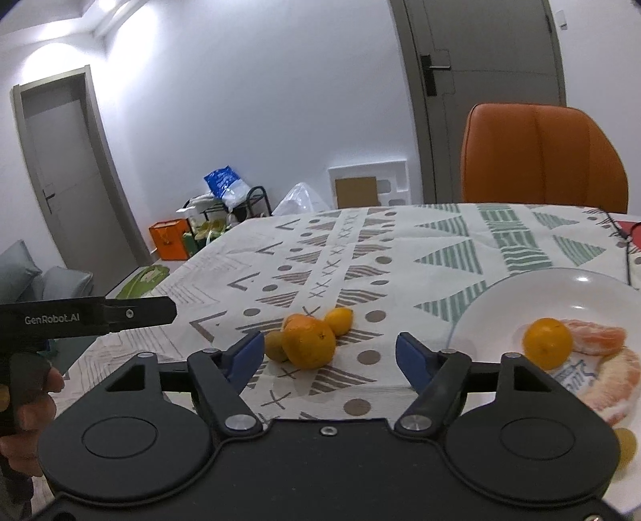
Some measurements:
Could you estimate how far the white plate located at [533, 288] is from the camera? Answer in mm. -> 203
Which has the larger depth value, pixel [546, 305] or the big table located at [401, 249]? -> big table located at [401, 249]
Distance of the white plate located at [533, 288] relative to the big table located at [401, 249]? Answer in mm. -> 177
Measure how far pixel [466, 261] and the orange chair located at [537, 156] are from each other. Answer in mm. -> 504
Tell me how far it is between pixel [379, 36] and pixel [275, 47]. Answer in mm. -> 609
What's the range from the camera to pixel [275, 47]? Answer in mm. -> 1395
